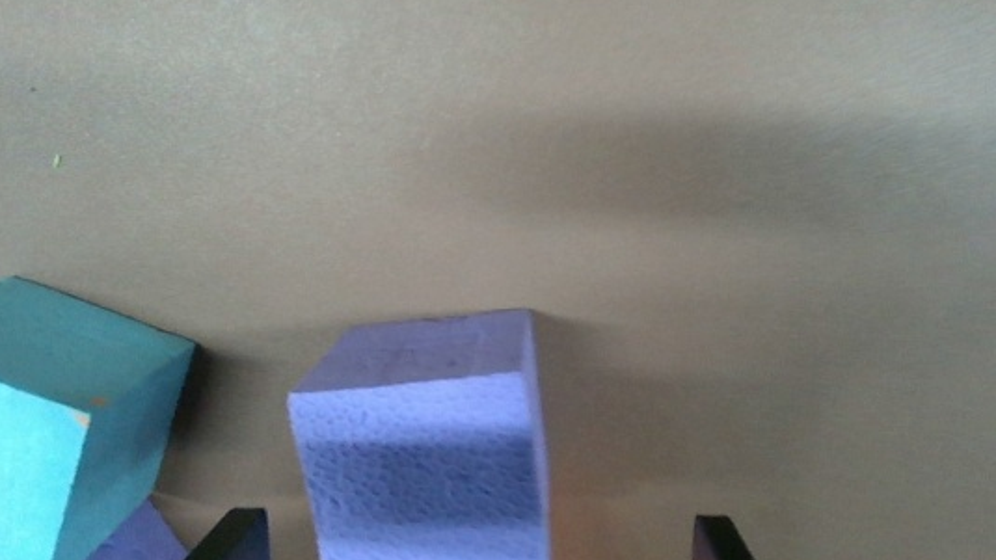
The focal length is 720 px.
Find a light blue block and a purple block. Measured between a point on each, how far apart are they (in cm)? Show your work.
Light blue block: pixel (51, 391), depth ≈ 18.2 cm
Purple block: pixel (416, 421), depth ≈ 17.9 cm
Gap across the image ≈ 9.4 cm
Depth gap = 18.2 − 17.9 = 0.3 cm
Total distance = √(gap across the image² + depth gap²) = √(9.4² + 0.3²) = 9.4 cm
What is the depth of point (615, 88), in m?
0.217
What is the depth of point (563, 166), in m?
0.222
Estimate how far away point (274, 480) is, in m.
0.247
